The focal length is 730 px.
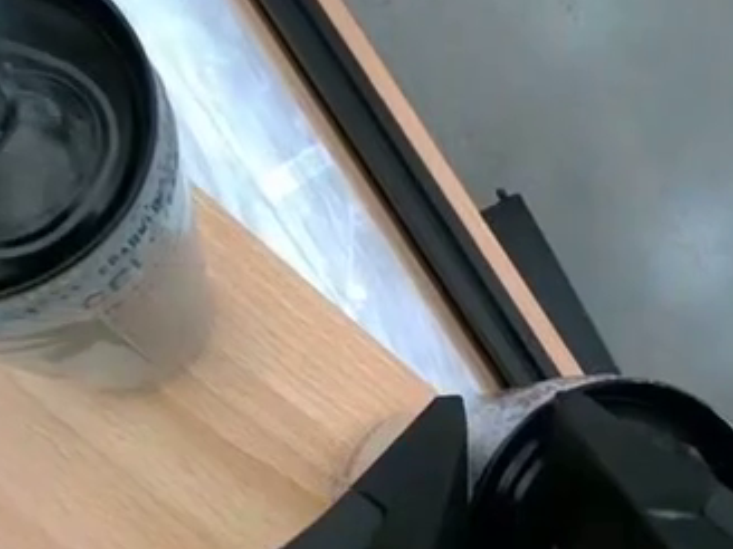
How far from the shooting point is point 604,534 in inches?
3.09

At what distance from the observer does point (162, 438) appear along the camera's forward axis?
0.795 ft

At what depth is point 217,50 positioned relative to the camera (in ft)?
1.071

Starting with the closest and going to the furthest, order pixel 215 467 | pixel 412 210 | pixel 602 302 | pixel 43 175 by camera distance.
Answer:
pixel 43 175 < pixel 215 467 < pixel 412 210 < pixel 602 302

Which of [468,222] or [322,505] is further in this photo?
[468,222]

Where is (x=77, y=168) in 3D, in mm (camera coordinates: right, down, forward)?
(-39, -14, 105)

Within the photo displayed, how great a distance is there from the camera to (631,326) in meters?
1.233

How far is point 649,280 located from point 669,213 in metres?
0.137

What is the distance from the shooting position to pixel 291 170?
31.9cm

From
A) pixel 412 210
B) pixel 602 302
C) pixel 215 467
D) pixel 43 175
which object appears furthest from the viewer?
pixel 602 302

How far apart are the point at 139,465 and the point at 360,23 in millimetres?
1160

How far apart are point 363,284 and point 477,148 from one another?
0.999m

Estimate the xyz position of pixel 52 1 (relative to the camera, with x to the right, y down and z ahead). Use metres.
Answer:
(-0.044, -0.039, 0.110)

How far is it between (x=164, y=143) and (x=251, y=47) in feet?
0.770

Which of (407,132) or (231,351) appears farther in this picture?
(407,132)

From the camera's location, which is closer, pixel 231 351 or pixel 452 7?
pixel 231 351

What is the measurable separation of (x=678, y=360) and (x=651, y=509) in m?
1.287

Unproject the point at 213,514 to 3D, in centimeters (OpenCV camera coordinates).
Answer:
(-5.0, 7.9, 23.9)

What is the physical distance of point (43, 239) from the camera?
0.103 meters

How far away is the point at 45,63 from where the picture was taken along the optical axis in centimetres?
10.8

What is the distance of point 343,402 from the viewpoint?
0.253m

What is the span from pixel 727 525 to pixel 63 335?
0.098m

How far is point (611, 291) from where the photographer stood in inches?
48.90
